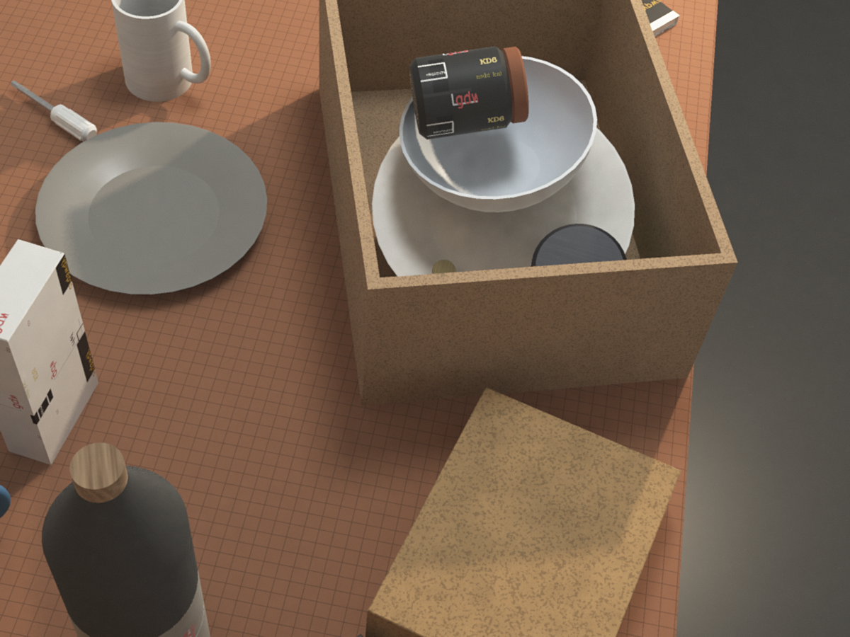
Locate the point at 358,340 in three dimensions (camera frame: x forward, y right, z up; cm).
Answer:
(108.8, -5.8, -1.9)

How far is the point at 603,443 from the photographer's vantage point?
102.7 centimetres

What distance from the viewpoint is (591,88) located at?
52.72 inches

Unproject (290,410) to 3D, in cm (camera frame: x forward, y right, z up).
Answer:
(109.4, -11.8, -8.0)

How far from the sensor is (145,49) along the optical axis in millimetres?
1245

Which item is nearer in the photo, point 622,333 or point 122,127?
point 622,333

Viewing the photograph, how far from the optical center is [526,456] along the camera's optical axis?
1015mm

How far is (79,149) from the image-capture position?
1233 mm

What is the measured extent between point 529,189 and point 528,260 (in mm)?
66

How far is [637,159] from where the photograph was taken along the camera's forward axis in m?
1.20

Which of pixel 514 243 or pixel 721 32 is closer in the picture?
pixel 514 243

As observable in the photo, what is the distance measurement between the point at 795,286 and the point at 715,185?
27.4 centimetres

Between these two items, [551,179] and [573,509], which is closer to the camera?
[573,509]

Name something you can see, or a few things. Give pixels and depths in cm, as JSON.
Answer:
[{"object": "bowl", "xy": [510, 148], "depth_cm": 119.2}, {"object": "mug", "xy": [158, 48], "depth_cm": 124.7}]

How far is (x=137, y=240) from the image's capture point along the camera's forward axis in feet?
3.90

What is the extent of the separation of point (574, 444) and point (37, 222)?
1.791 feet

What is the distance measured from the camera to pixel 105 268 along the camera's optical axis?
1157 mm

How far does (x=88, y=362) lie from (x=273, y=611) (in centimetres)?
26.7
